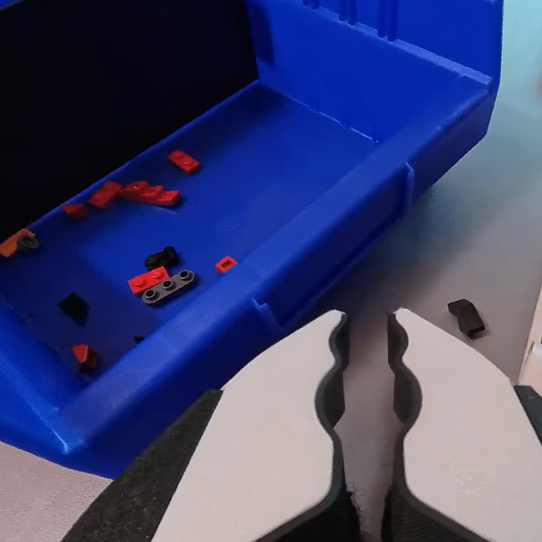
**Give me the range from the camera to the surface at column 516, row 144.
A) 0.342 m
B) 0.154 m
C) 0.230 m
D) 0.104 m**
C)

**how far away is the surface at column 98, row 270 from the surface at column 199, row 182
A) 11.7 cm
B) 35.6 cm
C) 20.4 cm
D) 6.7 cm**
D)

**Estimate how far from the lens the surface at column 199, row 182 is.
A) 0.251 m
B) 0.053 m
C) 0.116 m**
A)

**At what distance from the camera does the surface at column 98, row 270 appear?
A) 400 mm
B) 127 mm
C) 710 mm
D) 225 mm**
D)

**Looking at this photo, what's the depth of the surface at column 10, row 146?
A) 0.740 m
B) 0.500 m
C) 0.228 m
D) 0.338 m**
C)

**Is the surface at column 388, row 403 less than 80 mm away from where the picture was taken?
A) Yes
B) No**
B)

